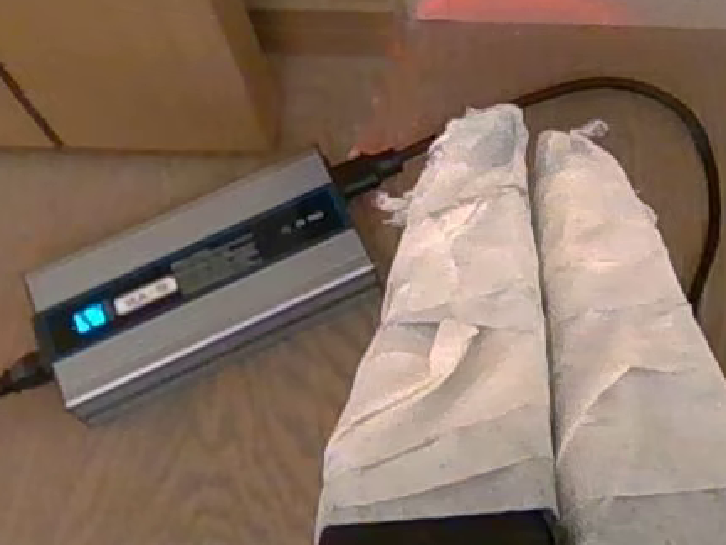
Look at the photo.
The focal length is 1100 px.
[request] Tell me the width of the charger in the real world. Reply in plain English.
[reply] Around 0.109m across.
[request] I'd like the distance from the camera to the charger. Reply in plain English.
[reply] Around 0.749m.
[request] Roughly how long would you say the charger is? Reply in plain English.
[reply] I'd say 0.228m.
